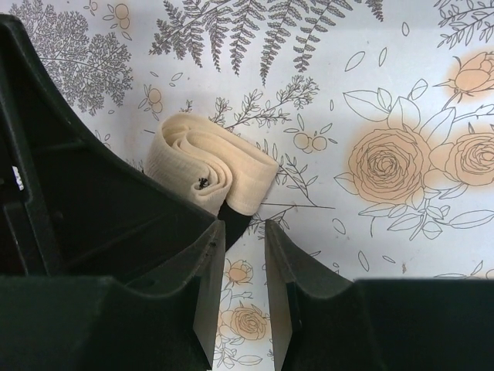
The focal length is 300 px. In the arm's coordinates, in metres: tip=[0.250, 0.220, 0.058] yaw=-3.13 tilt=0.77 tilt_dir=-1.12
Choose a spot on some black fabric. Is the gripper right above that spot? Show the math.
Black fabric: pixel (237, 222)
Going straight down, the gripper lands at: (272, 206)
Gap right in the picture ≈ -0.021 m
Gap up in the picture ≈ -0.011 m
Picture right, in the arm's axes = (cos(yaw), sin(yaw)) = (cos(-3.13), sin(-3.13)) = (-1.000, -0.012)
Picture up, in the arm's axes = (-sin(yaw), cos(yaw)) = (0.012, -1.000)
Move = gap right × picture right + gap up × picture up = -0.021 × (-1.000, -0.012) + (-0.011) × (0.012, -1.000) = (0.021, 0.011) m
Target = tip + move = (0.250, 0.220) + (0.021, 0.011) = (0.271, 0.231) m
Distance to move = √(0.021² + 0.011²) = 0.024 m
Lined up (within 0.02 m)? 0.024 ≥ 0.02, so no
